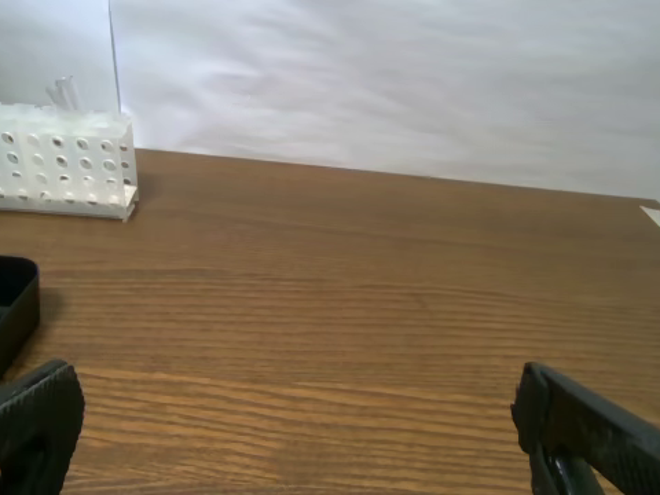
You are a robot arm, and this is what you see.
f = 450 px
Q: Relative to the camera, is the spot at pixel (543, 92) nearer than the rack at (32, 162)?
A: No
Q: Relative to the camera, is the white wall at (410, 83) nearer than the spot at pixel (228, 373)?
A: No
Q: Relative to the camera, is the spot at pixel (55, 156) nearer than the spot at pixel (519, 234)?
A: Yes
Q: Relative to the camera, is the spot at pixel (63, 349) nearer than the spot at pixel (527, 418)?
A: No
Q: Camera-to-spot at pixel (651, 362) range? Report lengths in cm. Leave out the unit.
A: 38.4
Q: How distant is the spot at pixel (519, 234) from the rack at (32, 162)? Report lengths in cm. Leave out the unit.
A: 52.5
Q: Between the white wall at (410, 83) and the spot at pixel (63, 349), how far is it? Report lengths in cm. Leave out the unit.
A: 48.3
